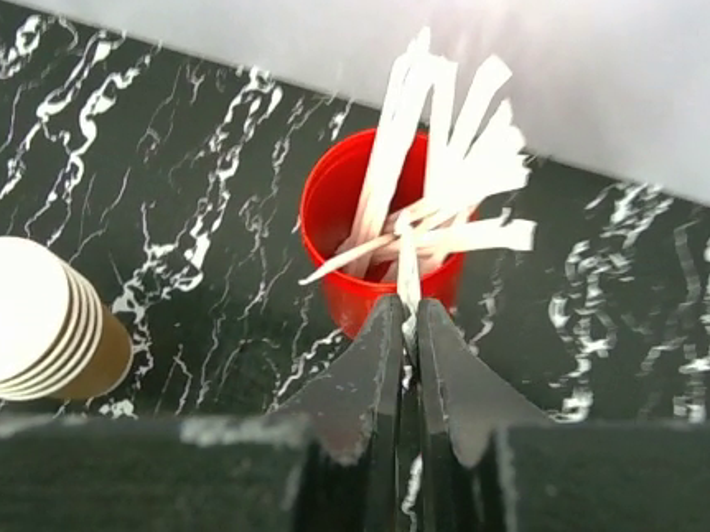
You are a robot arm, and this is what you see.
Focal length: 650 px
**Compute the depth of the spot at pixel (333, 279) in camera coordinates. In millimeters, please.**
385 mm

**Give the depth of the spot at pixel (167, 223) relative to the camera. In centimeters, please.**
56.1 cm

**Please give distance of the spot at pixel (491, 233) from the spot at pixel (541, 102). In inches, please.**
8.7 in

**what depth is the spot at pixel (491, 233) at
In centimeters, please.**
32.2 cm

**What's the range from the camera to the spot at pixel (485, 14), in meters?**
0.428 m

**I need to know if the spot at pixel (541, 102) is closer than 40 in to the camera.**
yep

